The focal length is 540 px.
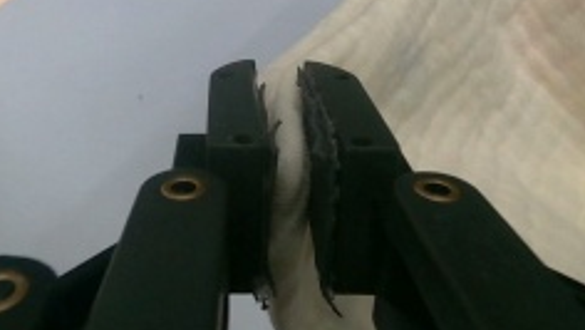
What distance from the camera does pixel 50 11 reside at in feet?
1.064

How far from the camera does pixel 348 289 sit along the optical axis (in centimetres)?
8.8

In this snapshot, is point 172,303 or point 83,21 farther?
point 83,21

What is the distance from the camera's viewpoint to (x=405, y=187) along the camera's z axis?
0.078 m

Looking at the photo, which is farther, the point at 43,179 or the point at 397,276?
the point at 43,179

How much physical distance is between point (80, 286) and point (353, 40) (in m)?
0.111

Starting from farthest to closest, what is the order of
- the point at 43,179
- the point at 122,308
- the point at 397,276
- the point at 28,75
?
the point at 28,75 > the point at 43,179 > the point at 397,276 > the point at 122,308

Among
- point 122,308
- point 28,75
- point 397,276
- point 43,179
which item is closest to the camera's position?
point 122,308

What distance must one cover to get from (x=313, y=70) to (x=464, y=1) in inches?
3.57

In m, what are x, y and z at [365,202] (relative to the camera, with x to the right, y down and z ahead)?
(0.011, 0.006, 0.085)

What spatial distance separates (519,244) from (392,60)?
0.345 feet

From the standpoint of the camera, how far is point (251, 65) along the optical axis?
115mm

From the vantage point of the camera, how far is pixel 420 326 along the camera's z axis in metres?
0.072

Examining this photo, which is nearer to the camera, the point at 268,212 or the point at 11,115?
the point at 268,212

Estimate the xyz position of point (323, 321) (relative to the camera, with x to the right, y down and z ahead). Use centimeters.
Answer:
(0.5, 2.9, 10.4)

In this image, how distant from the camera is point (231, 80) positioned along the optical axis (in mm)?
104

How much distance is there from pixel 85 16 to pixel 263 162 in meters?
0.285

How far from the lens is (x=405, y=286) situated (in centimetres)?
7.7

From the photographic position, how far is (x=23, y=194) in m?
0.270

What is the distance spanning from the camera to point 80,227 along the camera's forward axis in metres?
0.261

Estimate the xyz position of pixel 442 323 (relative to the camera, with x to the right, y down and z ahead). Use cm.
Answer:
(1.6, 1.7, 6.3)

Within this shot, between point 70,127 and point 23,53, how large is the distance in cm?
6.8
